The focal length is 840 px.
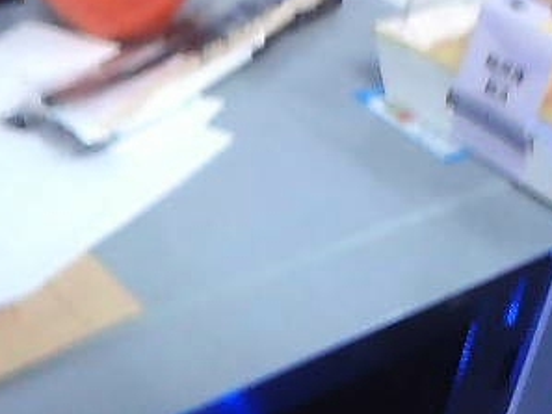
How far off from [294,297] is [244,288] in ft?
0.05

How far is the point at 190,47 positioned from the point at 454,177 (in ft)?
0.45

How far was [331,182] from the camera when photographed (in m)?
0.32

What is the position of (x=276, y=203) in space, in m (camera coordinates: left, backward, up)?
(0.000, -0.305, 0.001)

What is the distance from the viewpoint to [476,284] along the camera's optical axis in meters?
0.28

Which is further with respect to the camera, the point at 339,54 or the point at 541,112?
the point at 339,54

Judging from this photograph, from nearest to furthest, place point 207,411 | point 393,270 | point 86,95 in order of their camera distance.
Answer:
point 207,411, point 393,270, point 86,95

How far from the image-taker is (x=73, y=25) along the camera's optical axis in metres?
0.40

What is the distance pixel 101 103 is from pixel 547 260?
183 mm

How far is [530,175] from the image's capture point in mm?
325

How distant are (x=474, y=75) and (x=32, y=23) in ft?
0.70

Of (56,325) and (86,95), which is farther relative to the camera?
(86,95)

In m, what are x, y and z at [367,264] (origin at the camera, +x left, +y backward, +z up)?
(-0.030, -0.281, -0.019)

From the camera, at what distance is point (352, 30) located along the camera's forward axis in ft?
1.45

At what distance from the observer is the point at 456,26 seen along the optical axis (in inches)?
13.78

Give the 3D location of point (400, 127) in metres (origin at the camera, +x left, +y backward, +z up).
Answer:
(-0.053, -0.358, 0.034)

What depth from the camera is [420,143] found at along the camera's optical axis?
1.145 feet

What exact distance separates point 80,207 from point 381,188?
0.11 m

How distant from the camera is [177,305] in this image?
25.7 cm

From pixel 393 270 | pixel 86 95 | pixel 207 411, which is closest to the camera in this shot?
pixel 207 411

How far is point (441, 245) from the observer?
0.965ft

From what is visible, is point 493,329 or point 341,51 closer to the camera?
point 493,329

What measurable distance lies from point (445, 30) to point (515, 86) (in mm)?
47
